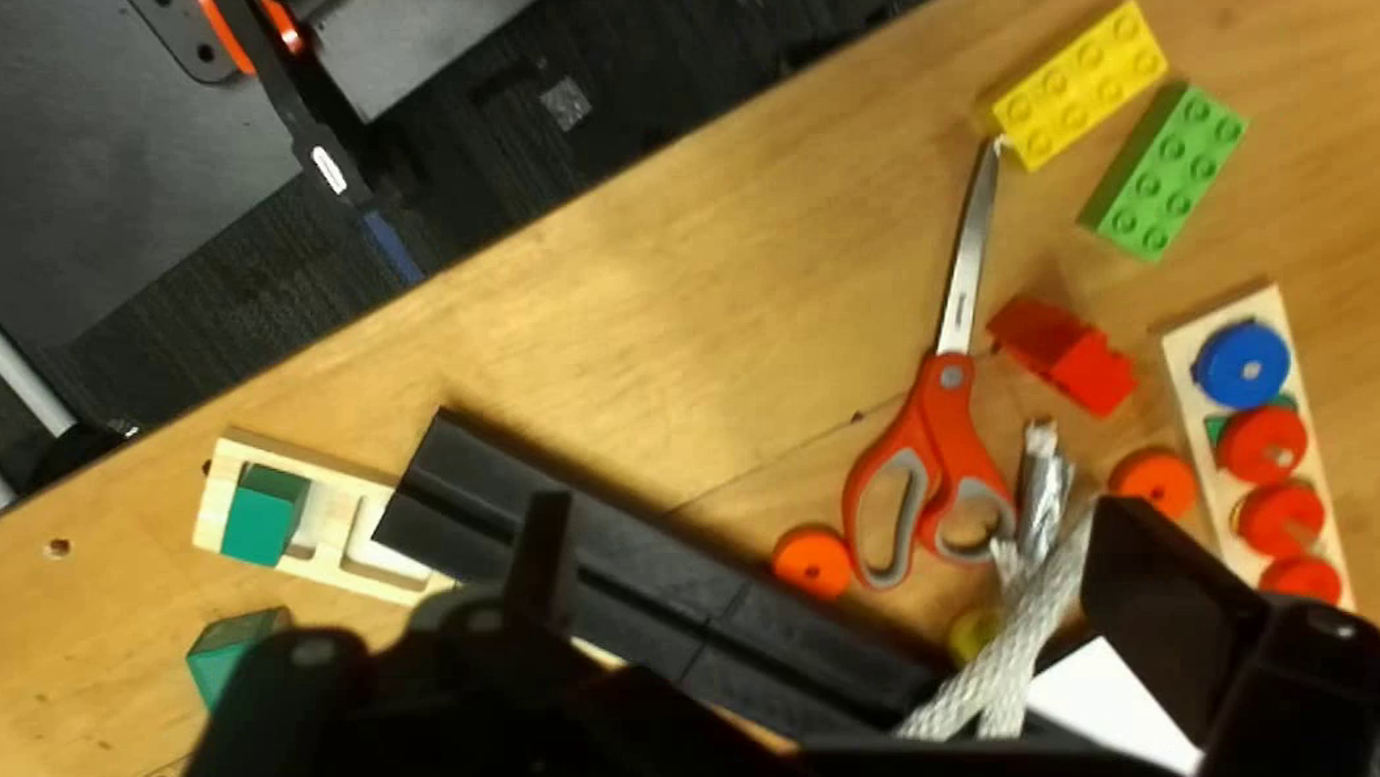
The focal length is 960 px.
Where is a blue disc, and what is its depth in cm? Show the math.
Location: (1245, 363)
Opposite edges: (1222, 406), (1264, 322)
Apparent span = sqrt((1264 - 1222)^2 + (406 - 322)^2) = 94 px
Physical span ≈ 3.9 cm
Depth = focal length * physical span / apparent span = 960 * 3.9 / 94 = 39.8 cm
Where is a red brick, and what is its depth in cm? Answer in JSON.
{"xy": [1070, 353], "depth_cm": 36.2}
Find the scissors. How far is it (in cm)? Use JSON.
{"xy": [948, 422], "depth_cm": 42.7}
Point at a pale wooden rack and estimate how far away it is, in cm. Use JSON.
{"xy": [1181, 345], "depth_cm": 42.2}
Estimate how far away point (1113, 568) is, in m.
0.152
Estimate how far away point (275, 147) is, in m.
0.425
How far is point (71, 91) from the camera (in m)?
0.411
